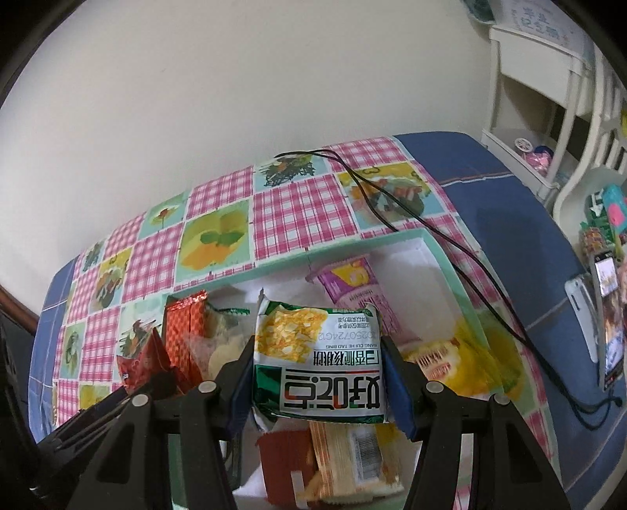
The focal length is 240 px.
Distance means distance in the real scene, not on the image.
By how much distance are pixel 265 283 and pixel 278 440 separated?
151 mm

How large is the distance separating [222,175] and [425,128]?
0.400 m

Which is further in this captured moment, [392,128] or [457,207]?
[392,128]

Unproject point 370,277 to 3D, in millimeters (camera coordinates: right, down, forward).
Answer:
(42, 1, 194)

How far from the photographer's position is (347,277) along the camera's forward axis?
7.73 inches

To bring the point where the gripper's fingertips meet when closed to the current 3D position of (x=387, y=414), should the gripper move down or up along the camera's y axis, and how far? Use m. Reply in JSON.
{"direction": "down", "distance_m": 0.020}

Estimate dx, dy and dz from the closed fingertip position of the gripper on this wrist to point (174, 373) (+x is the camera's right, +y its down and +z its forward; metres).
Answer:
(-0.106, 0.034, 0.015)

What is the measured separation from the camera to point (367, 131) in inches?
14.76

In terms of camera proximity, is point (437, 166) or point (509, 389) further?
point (437, 166)

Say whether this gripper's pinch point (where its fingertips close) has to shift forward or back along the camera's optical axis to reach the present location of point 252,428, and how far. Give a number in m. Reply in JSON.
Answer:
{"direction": "forward", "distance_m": 0.043}

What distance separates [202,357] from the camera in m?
0.168

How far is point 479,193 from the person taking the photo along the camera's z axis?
273 millimetres

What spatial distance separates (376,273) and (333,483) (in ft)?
0.607

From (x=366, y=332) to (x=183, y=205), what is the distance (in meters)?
0.393

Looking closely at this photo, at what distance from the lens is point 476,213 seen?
0.834ft

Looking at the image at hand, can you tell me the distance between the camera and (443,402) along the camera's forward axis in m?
0.064

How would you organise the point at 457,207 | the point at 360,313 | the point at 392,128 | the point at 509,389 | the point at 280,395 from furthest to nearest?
the point at 392,128 > the point at 457,207 > the point at 509,389 > the point at 360,313 > the point at 280,395

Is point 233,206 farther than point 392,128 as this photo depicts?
No

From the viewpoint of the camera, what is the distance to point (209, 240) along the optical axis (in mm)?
300

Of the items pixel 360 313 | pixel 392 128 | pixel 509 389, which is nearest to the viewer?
pixel 360 313

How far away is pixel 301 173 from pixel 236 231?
0.132 meters

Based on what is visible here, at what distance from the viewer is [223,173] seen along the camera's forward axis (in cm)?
38.8

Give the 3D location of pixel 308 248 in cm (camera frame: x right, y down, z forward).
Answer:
(-1.1, -3.1, 26.6)

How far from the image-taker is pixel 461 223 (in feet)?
0.819

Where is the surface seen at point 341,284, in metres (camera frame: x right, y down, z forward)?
(0.019, 0.006, 0.195)

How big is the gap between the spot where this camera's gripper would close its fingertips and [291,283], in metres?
0.121
